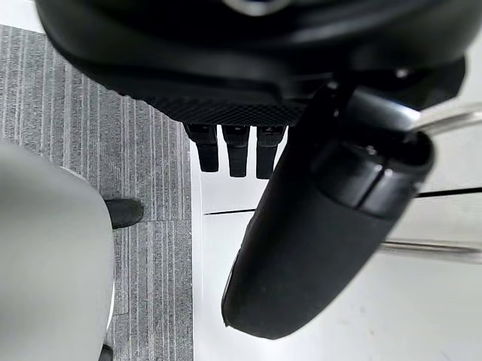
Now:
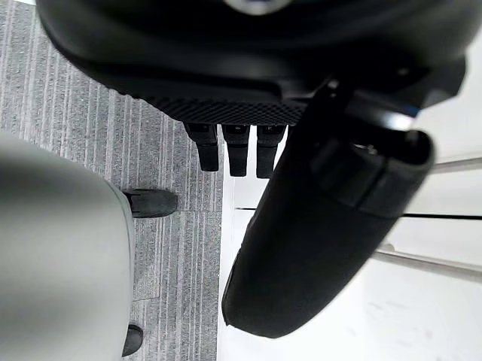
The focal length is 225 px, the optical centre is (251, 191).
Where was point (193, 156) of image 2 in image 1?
[158, 165]
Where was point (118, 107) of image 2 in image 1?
[74, 119]
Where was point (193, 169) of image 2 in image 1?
[158, 178]
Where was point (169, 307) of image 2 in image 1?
[140, 322]
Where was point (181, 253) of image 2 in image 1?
[150, 265]
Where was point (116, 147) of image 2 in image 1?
[73, 159]
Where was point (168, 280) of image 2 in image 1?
[137, 294]
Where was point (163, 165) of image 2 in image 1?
[125, 176]
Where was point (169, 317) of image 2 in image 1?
[140, 332]
